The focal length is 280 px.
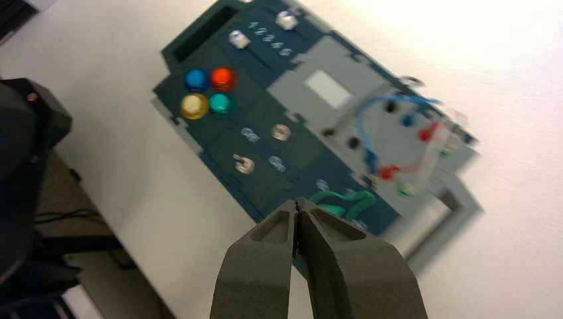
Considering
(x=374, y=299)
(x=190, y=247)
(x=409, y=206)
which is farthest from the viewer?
(x=190, y=247)

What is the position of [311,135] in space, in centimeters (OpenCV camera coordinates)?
(3.4, -2.4, 31.0)

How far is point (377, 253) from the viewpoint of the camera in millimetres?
80

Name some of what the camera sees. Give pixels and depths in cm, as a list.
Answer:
- green knob (362, 201): 28.3 cm

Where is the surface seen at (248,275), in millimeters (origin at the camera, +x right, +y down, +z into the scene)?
(-8, 30, 71)

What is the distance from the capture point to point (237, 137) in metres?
0.322

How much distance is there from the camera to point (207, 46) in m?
0.362

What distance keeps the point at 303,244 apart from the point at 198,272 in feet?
0.998

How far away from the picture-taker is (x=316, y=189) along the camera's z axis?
294 mm

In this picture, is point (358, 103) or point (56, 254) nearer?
point (358, 103)

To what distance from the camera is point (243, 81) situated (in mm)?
341

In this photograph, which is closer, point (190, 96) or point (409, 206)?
point (409, 206)

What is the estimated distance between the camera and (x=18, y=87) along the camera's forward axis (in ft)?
1.150

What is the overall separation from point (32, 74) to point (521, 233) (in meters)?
0.776

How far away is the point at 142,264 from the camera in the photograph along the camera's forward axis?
1.288 feet

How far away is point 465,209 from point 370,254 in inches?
11.68

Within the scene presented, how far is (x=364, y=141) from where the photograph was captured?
29.9cm

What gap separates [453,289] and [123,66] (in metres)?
0.570
